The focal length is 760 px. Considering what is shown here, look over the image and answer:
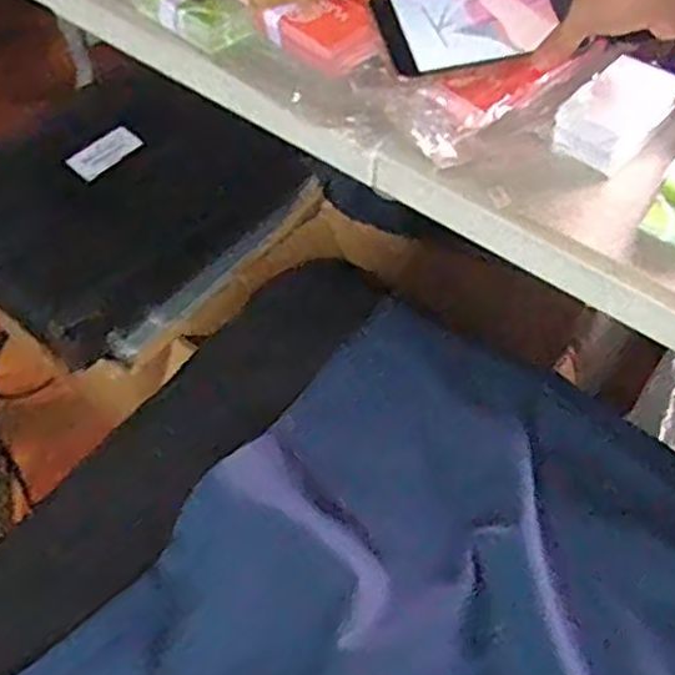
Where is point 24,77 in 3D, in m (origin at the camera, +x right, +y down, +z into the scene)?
(-0.659, -0.561, 1.794)

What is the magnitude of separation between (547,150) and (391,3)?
0.526 ft

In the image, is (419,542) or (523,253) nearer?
(419,542)

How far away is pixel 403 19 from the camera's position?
564 millimetres

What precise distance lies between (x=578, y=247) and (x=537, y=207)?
0.045 meters

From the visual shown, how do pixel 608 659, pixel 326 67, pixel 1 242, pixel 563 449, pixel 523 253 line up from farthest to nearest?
pixel 1 242
pixel 326 67
pixel 523 253
pixel 563 449
pixel 608 659

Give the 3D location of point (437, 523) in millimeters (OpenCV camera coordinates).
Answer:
(60, 109, 439)

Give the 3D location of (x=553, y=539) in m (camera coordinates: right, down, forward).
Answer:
(0.128, 0.120, 0.429)

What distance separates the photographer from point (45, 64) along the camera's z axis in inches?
70.25

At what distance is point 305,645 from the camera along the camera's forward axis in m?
0.424

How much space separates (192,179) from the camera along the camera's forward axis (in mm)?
992

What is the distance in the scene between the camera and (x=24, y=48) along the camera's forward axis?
1.760 metres

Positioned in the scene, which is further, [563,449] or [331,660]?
[563,449]

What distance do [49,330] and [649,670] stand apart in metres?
0.777

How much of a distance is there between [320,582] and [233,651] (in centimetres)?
5.7

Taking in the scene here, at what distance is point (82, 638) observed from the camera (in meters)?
0.435

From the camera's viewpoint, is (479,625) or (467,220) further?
(467,220)

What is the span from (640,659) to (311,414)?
251 millimetres

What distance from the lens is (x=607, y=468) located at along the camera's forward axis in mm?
458

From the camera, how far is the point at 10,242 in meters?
0.943

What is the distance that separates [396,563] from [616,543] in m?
0.132

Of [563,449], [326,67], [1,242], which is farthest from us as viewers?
[1,242]

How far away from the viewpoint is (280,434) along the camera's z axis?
0.498m
